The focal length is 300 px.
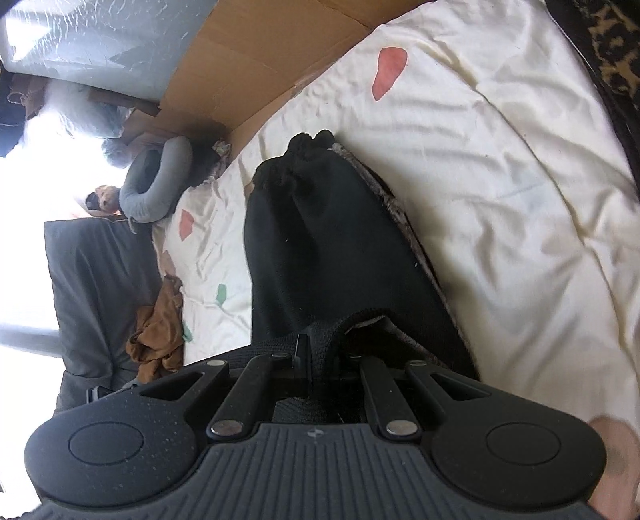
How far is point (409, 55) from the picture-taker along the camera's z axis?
0.240 meters

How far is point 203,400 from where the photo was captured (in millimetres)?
65

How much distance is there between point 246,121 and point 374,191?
53.7cm

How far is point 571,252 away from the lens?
123 mm

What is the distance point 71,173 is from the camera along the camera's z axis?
0.673 m

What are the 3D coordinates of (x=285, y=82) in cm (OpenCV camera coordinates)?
(-5.8, -34.8, 46.2)

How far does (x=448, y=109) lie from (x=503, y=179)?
8.6 cm

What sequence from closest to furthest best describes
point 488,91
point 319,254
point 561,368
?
1. point 561,368
2. point 488,91
3. point 319,254

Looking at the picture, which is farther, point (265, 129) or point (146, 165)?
point (146, 165)

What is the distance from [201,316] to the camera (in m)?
0.579

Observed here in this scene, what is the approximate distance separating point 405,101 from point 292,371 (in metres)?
0.270

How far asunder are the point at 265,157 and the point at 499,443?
485 millimetres

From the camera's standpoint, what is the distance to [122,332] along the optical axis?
73.1 centimetres

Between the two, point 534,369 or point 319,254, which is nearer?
point 534,369

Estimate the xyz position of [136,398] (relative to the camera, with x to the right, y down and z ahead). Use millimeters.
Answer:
(-43, 30, 56)

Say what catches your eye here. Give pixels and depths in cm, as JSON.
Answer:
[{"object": "grey neck pillow", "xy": [156, 187], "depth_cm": 64.9}, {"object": "crumpled brown cloth", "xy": [159, 336], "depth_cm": 63.4}, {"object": "dark chair", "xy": [95, 288], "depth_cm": 68.8}]

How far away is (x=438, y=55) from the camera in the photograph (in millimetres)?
209

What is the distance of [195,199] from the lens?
2.056ft
